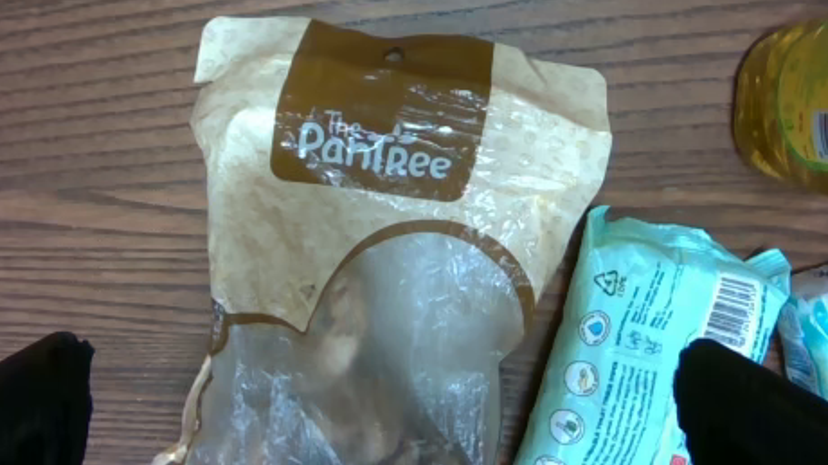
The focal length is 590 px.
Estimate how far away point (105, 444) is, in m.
0.241
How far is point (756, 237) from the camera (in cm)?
23.0
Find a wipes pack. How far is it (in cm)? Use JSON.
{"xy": [647, 337], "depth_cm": 21.2}
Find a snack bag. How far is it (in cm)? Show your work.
Pixel: (404, 190)
Opposite edges: (210, 245), (542, 285)
Size in pixels = √((542 − 210)² + (285 − 245)²) = 334 px
Real size ≈ 11.9 cm
Distance = focal length × real size ÷ size in pixels = 590 × 11.9 ÷ 334 = 21.0 cm
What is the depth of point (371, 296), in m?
0.211
